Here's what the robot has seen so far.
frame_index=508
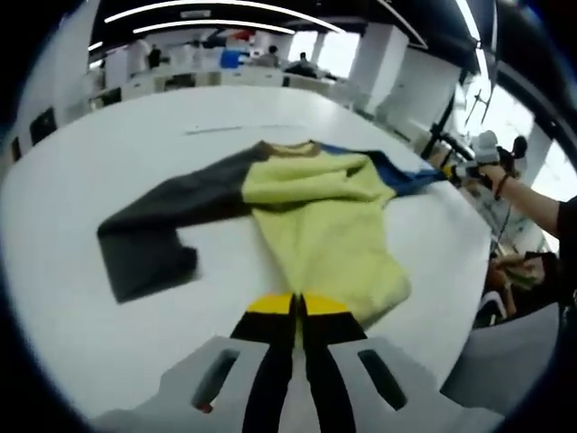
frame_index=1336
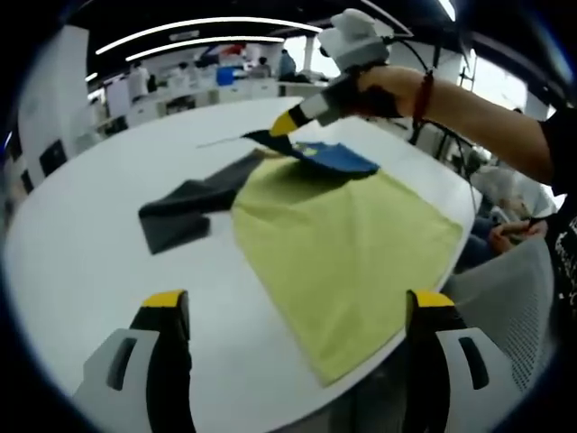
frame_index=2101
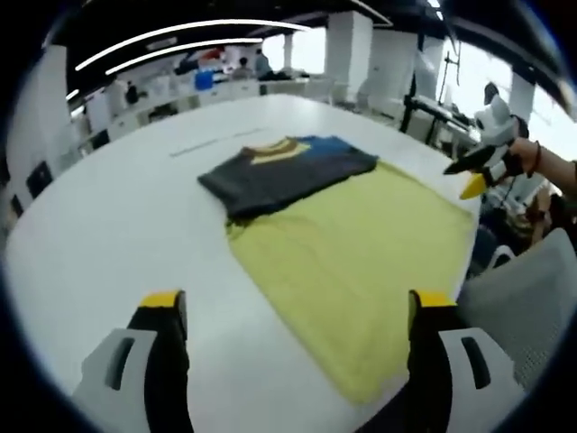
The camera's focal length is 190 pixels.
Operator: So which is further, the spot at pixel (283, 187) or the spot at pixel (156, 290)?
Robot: The spot at pixel (283, 187).
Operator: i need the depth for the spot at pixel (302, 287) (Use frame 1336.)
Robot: I'd estimate 19.9 cm.
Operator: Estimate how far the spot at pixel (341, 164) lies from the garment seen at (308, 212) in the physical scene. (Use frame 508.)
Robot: They're about 13.2 cm apart.
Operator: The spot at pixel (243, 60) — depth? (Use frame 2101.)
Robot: The depth is 329.5 cm.
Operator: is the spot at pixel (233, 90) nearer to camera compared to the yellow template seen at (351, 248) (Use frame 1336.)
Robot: No
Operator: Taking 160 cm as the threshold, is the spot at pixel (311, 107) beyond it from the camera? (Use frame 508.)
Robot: No
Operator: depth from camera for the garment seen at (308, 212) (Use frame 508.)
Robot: About 19.8 cm from the camera.
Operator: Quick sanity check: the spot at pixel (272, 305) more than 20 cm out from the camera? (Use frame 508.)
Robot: No
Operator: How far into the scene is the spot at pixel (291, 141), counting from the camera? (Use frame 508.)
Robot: Its depth is about 38.2 cm.
